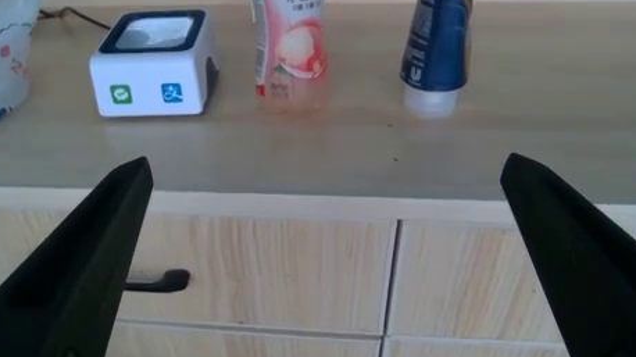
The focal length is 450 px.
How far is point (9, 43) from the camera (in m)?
0.417
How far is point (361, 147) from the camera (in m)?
0.353
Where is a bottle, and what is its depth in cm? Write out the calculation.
Pixel: (439, 42)
Endpoints: (412, 24), (468, 30)
Size in pixels = √((468 - 412)² + (30 - 24)²) = 56 px
Physical size ≈ 4.1 cm
Depth = focal length × physical size / size in pixels = 450 × 4.1 / 56 = 32.9 cm
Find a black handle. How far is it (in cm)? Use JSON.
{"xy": [174, 281], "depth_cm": 35.4}
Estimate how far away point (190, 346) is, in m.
0.423
